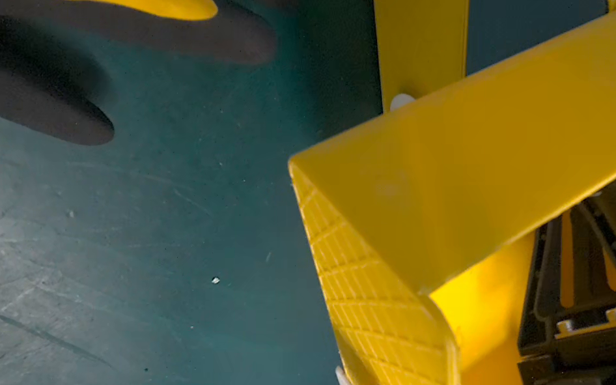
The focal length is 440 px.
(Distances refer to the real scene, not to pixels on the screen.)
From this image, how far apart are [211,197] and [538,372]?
0.667 ft

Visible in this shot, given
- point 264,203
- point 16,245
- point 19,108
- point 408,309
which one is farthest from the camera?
point 264,203

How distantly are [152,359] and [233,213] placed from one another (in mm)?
109

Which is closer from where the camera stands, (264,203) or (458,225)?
(458,225)

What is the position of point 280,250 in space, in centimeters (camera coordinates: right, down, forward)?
(-1.8, 4.2, 32.8)

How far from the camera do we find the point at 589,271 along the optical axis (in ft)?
0.505

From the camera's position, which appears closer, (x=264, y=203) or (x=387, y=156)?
(x=387, y=156)

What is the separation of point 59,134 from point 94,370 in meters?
0.154

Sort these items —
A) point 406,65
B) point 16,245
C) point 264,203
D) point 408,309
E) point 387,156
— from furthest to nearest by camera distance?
point 264,203 → point 406,65 → point 16,245 → point 387,156 → point 408,309

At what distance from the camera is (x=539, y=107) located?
116mm

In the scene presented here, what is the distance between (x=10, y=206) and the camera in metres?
0.227

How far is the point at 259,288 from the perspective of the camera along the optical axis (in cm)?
33.3

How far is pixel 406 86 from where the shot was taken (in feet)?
0.923

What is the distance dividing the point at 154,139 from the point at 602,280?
221 mm

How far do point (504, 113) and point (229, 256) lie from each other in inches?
8.82

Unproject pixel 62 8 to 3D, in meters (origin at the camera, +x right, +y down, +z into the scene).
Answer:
(-0.081, -0.057, 0.178)

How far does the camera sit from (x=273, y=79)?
0.876 feet

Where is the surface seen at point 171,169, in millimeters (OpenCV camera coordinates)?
(-70, -9, 259)

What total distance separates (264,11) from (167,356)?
21.6 centimetres

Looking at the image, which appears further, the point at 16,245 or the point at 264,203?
the point at 264,203

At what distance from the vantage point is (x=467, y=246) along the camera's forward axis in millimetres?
89

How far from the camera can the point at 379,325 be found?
11.4cm

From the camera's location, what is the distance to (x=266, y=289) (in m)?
0.337
